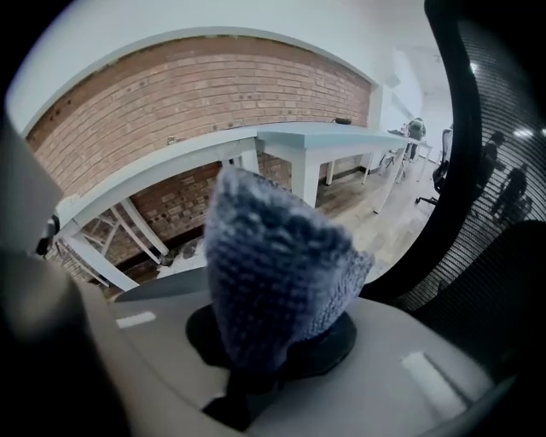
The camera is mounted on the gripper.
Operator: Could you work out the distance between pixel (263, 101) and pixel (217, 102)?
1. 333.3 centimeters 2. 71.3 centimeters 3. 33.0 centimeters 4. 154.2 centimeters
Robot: 3
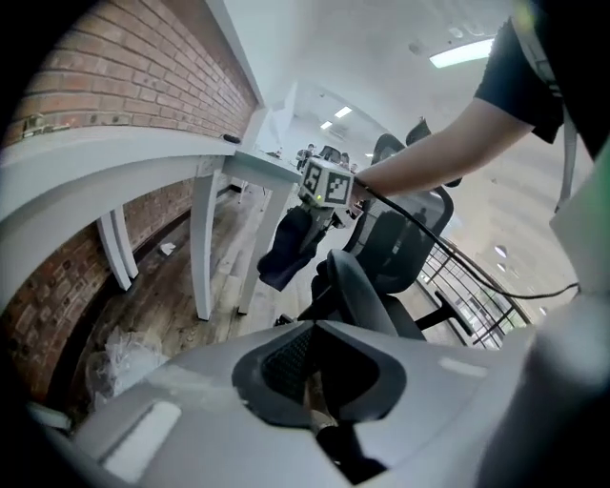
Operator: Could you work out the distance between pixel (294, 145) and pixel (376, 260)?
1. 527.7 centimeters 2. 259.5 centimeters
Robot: 1
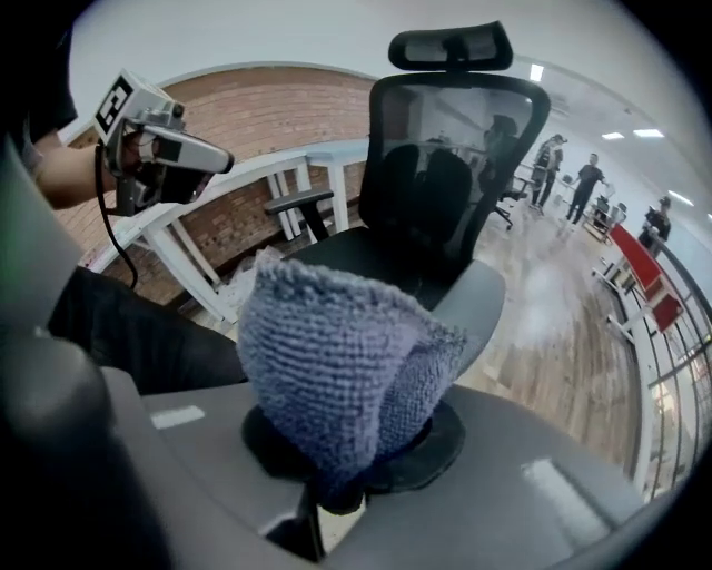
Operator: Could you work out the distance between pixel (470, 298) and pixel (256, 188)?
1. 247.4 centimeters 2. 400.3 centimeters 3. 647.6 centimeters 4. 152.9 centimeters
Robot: 4
